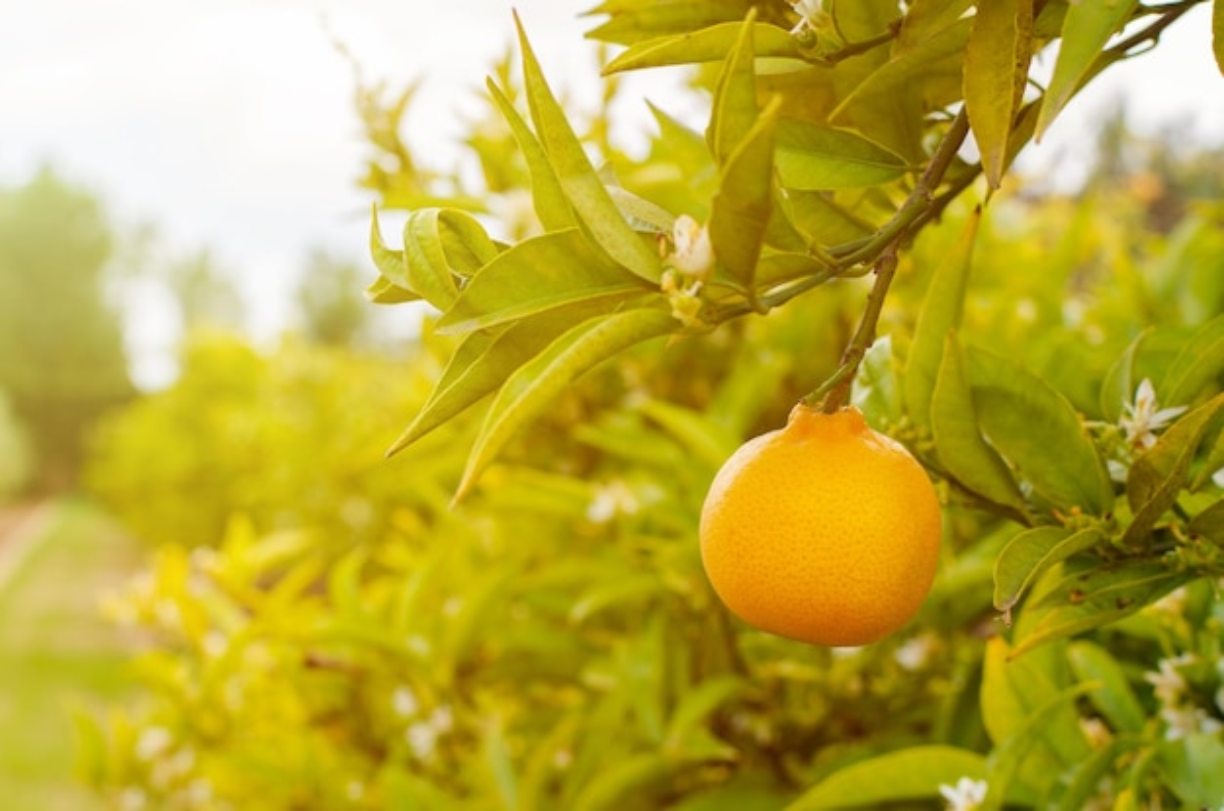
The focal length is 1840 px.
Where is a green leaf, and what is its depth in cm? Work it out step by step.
Location: (581, 174)
Opposite edges: (515, 16), (652, 282)
Span in pixels = √((652 - 515)² + (282 - 16)²) = 299 px
Actual span ≈ 8.6 cm
Distance = focal length × actual span / span in pixels = 1840 × 8.6 / 299 = 52.9 cm
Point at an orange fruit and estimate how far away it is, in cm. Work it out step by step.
Location: (822, 530)
Opposite edges: (706, 501), (937, 561)
Span in pixels = √((937 - 706)² + (561 - 501)²) = 239 px
Actual span ≈ 7.2 cm
Distance = focal length × actual span / span in pixels = 1840 × 7.2 / 239 = 55.4 cm
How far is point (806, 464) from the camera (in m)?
0.552
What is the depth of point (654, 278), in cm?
53.0
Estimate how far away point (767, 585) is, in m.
0.547
